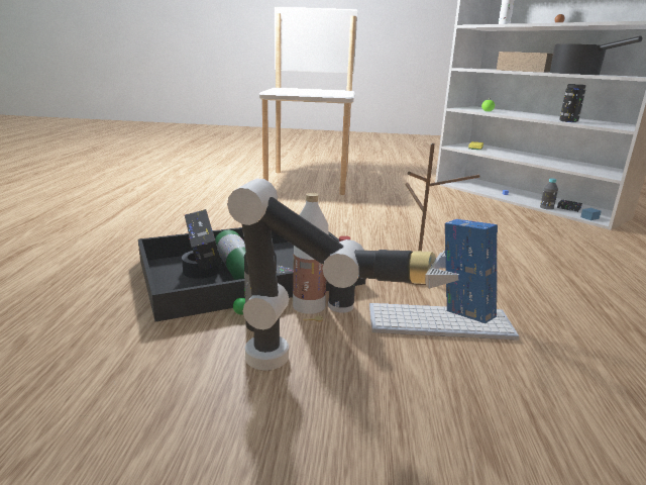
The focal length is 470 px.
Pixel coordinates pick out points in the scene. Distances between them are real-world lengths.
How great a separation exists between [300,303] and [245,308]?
0.28 m

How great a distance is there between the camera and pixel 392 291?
1.38 meters

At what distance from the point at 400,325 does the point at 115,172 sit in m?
2.01

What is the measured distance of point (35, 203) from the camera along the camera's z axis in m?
2.02

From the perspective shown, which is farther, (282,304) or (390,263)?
(282,304)

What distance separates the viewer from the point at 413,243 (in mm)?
1745

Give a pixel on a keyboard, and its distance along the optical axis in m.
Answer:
(436,322), 1.188 m

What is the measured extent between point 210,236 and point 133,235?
0.53m

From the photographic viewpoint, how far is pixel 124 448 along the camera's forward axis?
802mm

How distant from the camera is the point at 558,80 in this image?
2.24 m

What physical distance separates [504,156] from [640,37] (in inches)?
27.83

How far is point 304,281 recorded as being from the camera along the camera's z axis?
3.963 feet

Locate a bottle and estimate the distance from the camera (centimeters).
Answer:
(309, 268), 119.2 centimeters

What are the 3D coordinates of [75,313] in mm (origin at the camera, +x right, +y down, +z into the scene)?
(-628, 180, 1199)

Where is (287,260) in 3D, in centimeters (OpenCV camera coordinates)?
(-11.7, 5.8, 155.1)

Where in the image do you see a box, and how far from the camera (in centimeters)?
(471, 269), 83.0 centimeters

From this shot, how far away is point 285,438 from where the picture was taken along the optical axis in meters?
0.84

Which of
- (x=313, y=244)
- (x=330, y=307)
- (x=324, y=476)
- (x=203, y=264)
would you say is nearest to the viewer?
(x=324, y=476)

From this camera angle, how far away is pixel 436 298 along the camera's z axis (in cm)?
134.5

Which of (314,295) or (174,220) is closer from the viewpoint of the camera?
(314,295)
